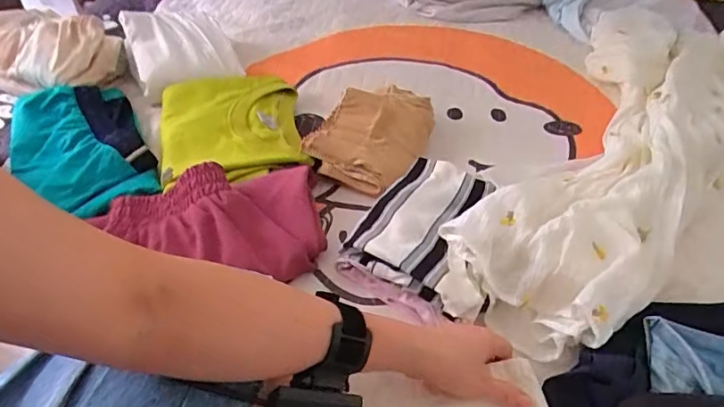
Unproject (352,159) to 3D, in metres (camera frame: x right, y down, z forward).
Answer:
(-0.012, -0.057, 0.636)

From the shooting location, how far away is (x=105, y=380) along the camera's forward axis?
35.3 cm

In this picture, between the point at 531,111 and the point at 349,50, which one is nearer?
the point at 531,111

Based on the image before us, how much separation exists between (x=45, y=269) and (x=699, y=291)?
1.976 feet

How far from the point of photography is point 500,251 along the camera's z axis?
0.518m

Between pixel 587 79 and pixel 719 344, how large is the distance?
54.4 centimetres

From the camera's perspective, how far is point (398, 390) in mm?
461

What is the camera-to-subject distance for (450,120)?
0.803 meters

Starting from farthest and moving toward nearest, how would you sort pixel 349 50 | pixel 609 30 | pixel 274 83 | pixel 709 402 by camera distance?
pixel 349 50 > pixel 609 30 > pixel 274 83 > pixel 709 402

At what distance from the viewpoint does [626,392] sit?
422 millimetres

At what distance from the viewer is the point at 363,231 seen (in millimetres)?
536

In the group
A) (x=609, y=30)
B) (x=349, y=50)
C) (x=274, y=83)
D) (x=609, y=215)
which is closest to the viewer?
(x=609, y=215)

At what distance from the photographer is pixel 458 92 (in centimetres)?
94.2

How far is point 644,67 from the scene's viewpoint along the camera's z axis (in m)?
0.796

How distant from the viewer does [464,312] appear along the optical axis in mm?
474

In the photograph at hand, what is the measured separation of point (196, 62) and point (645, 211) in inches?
27.49

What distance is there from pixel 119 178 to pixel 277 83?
0.923 ft

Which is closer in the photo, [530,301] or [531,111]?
[530,301]

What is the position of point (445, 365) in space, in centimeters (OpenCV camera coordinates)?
(7.1, 13.7, 41.9)

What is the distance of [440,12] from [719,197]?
651 mm

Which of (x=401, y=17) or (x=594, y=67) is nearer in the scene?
(x=594, y=67)

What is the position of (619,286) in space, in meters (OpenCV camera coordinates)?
(0.249, 0.080, 0.479)

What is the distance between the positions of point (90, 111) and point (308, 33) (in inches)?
15.95
